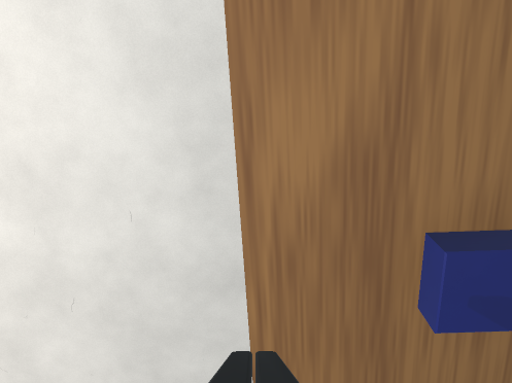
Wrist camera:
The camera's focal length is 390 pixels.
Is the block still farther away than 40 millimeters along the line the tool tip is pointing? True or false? True
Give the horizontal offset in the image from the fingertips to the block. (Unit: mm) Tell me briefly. Probably 141 millimeters to the right.
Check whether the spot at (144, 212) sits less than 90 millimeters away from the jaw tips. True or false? False
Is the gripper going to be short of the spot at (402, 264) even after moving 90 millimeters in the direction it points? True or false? True
